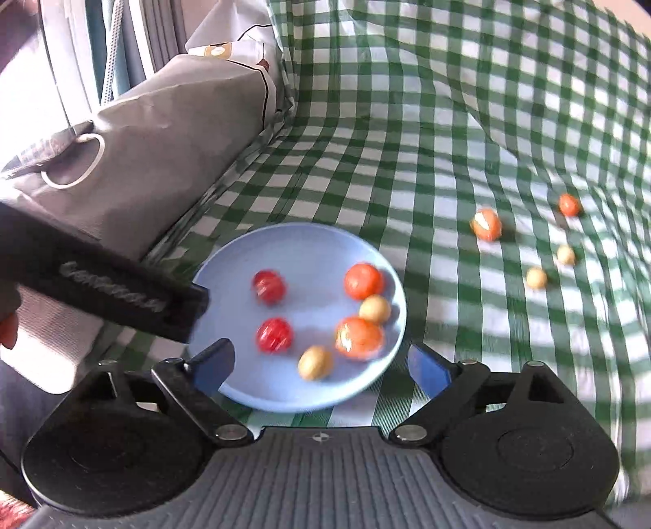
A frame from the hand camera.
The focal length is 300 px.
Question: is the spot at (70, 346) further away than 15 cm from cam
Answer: Yes.

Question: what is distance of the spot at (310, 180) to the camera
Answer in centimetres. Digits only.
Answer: 42.3

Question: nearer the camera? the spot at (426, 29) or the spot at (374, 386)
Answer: spot at (374, 386)

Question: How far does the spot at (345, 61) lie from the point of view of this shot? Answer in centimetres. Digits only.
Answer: 47.9

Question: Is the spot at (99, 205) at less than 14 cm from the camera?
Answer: No.

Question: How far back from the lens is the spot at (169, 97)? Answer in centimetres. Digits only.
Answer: 30.3

